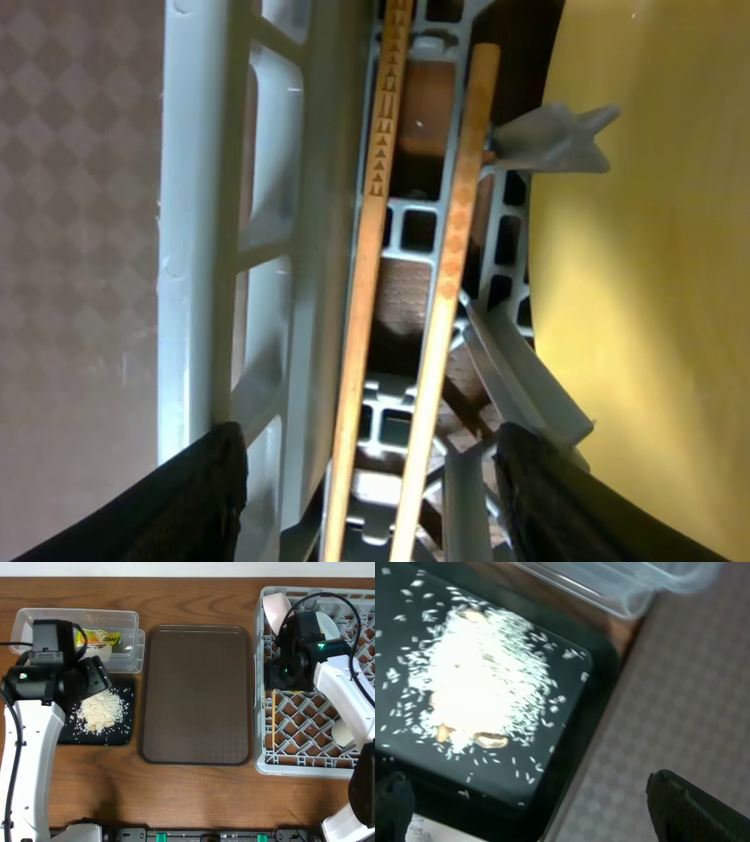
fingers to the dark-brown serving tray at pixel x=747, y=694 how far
~31.0 centimeters
